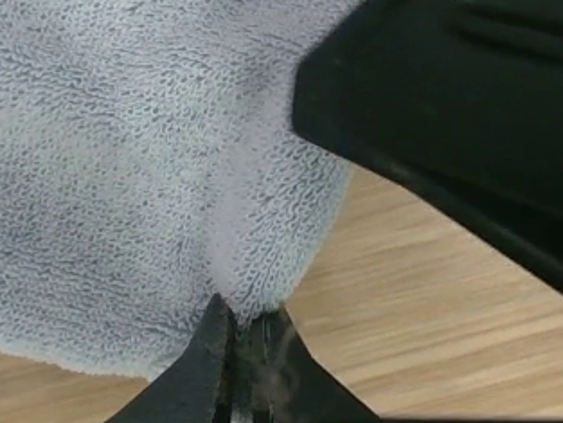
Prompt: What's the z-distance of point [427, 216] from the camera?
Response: 177 millimeters.

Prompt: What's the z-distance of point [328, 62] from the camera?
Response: 111 millimeters.

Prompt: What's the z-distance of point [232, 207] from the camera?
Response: 140 millimeters.

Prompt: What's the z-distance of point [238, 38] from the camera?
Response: 142 millimeters.

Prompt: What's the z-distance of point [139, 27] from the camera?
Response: 146 millimeters.

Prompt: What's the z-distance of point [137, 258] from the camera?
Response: 154 millimeters.

